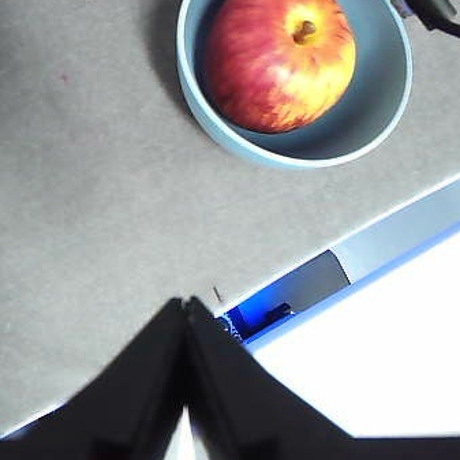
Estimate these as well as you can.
> Would the blue bowl at (369, 109) be close enough for the gripper fingertips to reach if they can move at most 38 centimetres in a straight line? (Y/N)
Y
> Taking the blue bowl at (369, 109) as the fixed target, in which direction, right or left, must the apple travel within the frame?
right
> Hey, if I want the gripper to keep clear of the apple, should it head down or up in the picture?
down
